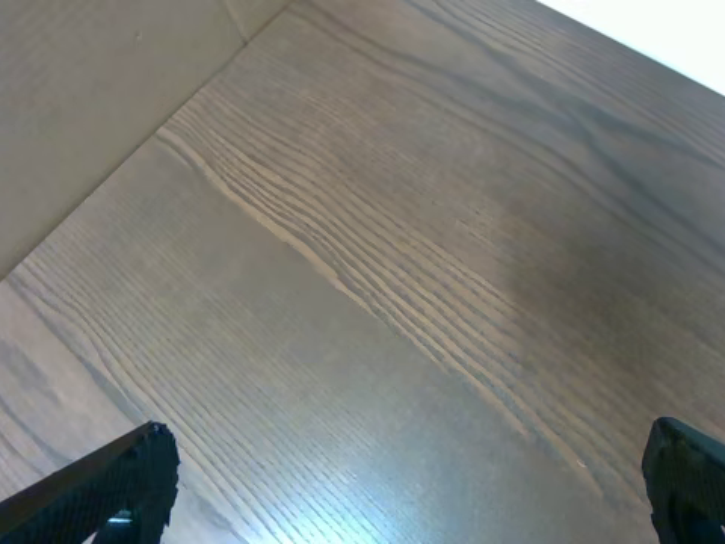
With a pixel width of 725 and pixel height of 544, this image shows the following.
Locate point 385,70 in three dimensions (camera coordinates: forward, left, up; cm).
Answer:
(48.9, -2.4, 20.2)

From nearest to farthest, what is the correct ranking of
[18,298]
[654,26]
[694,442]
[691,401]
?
[694,442] < [691,401] < [654,26] < [18,298]

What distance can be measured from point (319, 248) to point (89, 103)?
241mm

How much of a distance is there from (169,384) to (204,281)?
91mm

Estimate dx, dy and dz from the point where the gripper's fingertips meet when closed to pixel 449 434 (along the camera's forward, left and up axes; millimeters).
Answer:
(273, -60, -89)

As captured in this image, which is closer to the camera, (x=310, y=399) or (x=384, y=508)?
(x=384, y=508)

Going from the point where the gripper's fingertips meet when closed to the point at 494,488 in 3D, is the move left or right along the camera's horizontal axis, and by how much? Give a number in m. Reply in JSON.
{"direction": "right", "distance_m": 0.091}

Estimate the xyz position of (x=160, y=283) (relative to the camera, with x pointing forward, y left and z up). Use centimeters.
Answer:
(45.2, 17.9, -1.0)

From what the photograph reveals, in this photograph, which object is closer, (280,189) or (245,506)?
(245,506)

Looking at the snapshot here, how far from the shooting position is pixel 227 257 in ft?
1.476

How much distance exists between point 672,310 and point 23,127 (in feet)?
1.793

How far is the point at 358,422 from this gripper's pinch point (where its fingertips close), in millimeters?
300

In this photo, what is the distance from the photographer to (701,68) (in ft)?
1.386

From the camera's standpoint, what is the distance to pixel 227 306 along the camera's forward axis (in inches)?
17.11

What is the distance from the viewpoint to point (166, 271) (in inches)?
17.93

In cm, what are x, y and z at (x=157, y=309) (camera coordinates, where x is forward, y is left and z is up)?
(44.5, 17.9, -3.3)

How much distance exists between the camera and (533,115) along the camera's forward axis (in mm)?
445

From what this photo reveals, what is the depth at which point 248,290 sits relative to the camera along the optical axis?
0.436 metres

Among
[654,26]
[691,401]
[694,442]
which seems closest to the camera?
[694,442]

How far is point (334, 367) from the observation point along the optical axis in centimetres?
40.0

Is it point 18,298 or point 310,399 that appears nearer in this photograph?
point 310,399

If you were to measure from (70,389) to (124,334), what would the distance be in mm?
62

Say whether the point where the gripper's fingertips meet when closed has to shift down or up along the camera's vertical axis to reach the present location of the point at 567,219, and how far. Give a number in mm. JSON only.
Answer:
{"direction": "up", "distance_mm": 78}

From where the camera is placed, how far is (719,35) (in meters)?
0.381

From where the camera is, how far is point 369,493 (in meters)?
0.365

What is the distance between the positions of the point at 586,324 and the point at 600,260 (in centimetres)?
5.6

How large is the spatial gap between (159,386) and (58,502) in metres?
0.377
